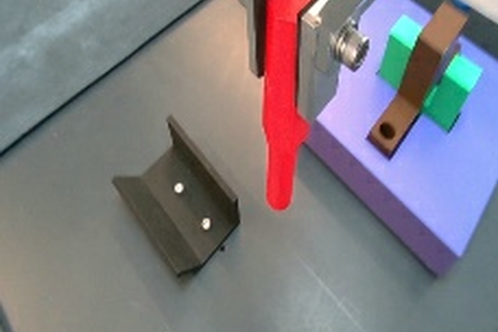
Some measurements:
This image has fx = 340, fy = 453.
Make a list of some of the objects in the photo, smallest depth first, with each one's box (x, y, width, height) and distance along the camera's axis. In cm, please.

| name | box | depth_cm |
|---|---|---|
| brown bracket | [367, 2, 100, 155] | 34.9 |
| green block | [424, 55, 59, 76] | 38.8 |
| green block | [378, 15, 44, 75] | 39.2 |
| black angled bracket | [114, 116, 126, 159] | 40.7 |

